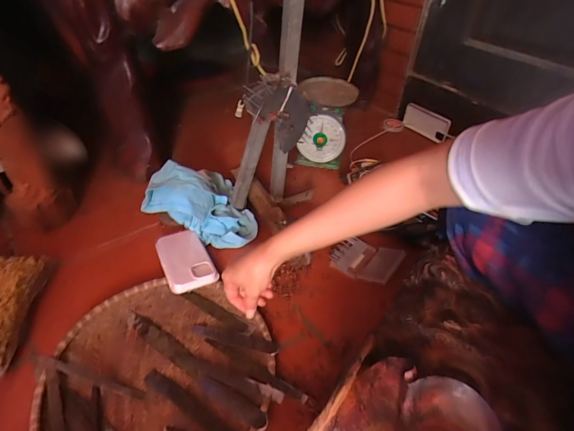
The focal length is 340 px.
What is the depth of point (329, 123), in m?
0.868
